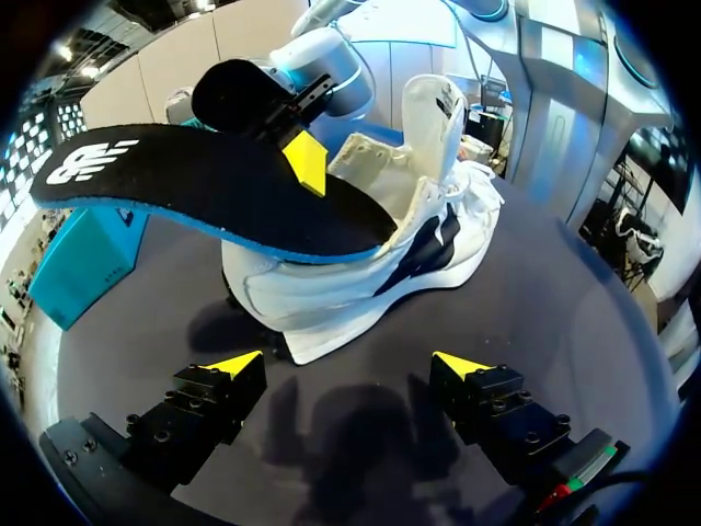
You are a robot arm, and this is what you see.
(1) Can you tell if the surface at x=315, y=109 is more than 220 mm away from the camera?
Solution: Nope.
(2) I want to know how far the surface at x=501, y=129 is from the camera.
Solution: 1764 mm.
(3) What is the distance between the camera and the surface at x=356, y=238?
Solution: 127 mm.
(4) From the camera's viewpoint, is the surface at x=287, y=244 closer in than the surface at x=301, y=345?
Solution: Yep.
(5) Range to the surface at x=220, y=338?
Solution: 187 mm.
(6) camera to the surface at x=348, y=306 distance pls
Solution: 155 mm.
